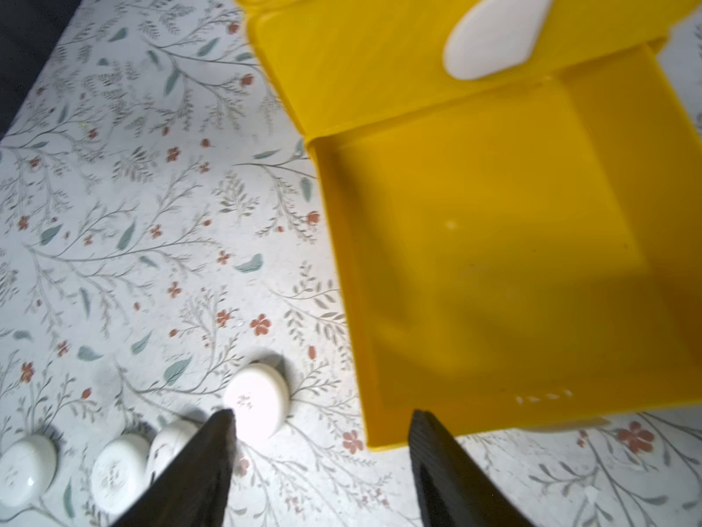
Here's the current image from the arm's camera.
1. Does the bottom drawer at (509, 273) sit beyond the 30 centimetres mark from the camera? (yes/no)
no
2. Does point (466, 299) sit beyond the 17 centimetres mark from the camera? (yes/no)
yes
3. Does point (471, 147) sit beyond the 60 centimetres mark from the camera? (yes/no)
no
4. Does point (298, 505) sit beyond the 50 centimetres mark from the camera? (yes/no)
no
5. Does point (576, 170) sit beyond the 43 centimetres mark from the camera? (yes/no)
no
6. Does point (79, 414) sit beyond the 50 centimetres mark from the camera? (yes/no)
no
